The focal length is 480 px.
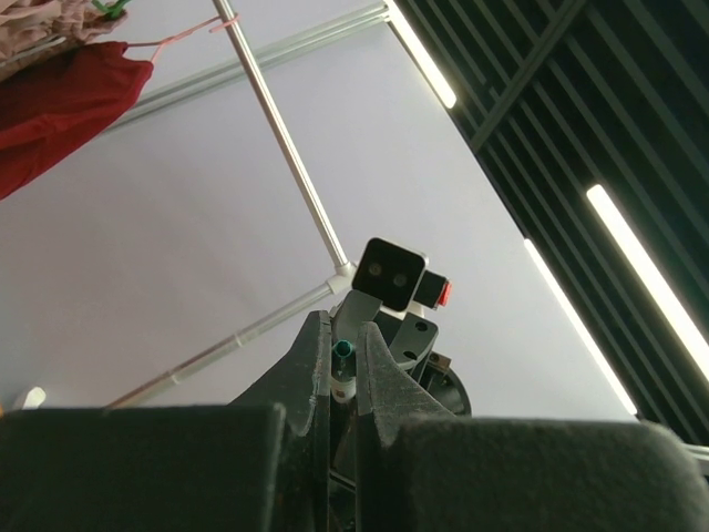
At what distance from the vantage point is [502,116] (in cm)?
227.2

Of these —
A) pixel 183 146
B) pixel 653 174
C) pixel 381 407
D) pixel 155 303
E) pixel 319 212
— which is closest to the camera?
pixel 381 407

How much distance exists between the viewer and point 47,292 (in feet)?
2.676

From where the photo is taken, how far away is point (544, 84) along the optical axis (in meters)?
2.004

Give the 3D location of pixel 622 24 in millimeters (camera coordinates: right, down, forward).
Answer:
(895, -807, 1606)

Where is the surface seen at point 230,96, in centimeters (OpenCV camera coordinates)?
(-24.7, -33.7, 95.1)

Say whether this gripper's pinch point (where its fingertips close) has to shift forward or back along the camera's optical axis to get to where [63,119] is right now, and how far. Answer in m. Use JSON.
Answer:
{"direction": "forward", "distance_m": 0.231}

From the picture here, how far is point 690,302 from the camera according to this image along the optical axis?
6.172ft

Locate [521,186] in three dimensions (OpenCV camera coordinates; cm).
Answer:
(84.7, -40.3, 244.9)

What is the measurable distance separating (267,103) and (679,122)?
154.2cm

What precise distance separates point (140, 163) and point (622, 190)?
5.927 feet

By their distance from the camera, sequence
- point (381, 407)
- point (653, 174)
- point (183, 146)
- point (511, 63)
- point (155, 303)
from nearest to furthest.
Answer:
point (381, 407), point (155, 303), point (183, 146), point (653, 174), point (511, 63)

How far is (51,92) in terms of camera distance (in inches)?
17.15

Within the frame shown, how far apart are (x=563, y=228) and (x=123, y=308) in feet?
6.798

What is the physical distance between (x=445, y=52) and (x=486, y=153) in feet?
1.828

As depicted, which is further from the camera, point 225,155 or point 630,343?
point 630,343

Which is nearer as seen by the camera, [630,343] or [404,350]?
[404,350]

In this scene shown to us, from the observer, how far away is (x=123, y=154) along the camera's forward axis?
89.3 centimetres

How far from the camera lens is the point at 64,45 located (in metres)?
0.577

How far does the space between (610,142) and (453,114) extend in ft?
3.197

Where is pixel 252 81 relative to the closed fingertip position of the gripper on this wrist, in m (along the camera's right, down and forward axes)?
(-0.131, -0.260, 0.473)

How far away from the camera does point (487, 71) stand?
2.258 metres

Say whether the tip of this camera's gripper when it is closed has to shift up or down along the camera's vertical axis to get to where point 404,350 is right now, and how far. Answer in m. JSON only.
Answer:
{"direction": "down", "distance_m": 0.026}

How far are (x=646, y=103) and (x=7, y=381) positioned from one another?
6.449ft

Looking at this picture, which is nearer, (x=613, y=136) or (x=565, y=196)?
(x=613, y=136)

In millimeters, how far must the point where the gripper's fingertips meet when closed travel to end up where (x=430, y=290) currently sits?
174

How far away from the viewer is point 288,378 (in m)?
0.094
